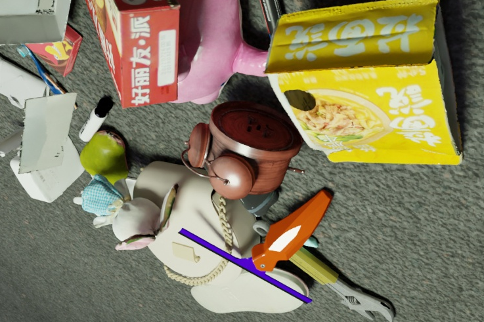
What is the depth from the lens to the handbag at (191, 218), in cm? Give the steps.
Edge pixels: (136, 178), (250, 254)
True size across the view ~ 22.5 cm
Size in the image = sqrt((250 - 136)**2 + (254 - 178)**2) = 137 px
Focal length ~ 600 px
Depth = focal length * true size / size in the image = 600 * 22.5 / 137 = 98.5 cm
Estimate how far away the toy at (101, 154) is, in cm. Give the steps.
Edge pixels: (111, 130), (111, 184)
True size across the view ~ 9.1 cm
Size in the image = 184 - 130 = 54 px
Depth = focal length * true size / size in the image = 600 * 9.1 / 54 = 101.1 cm
